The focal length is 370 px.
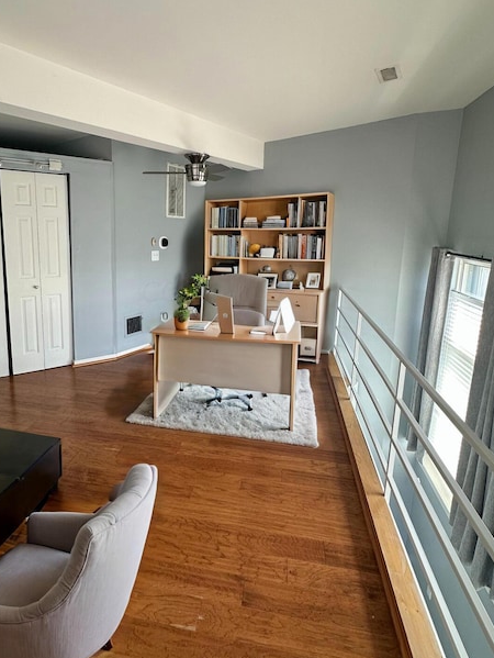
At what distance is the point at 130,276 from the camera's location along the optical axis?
4493 millimetres

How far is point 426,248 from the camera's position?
429 centimetres

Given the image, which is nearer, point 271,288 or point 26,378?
point 26,378

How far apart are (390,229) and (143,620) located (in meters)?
4.13

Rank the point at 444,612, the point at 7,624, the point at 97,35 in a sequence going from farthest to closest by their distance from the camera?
the point at 97,35 > the point at 444,612 > the point at 7,624

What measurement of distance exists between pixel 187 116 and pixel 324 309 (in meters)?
2.65

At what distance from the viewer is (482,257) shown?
3277 millimetres

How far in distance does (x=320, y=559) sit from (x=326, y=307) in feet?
10.2

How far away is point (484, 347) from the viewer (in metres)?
2.97

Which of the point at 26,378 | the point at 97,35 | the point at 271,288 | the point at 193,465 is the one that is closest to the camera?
the point at 97,35

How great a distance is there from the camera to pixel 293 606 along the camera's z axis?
173 cm

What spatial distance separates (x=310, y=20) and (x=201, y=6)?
597 millimetres

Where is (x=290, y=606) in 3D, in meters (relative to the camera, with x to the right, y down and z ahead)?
(0.17, 1.15, 1.73)

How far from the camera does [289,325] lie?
3101mm

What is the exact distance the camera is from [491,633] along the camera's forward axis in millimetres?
1168

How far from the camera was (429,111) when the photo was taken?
12.9 ft

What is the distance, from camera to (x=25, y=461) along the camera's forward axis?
1.90m

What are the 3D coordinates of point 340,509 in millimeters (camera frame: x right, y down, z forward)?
(513, 998, 2308)

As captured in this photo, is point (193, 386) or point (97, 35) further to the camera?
point (193, 386)

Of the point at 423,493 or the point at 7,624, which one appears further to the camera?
the point at 423,493

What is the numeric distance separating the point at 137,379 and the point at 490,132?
13.2 ft

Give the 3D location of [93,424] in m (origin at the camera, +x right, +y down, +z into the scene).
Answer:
(-1.25, 0.75, 3.01)

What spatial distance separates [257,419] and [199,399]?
63cm
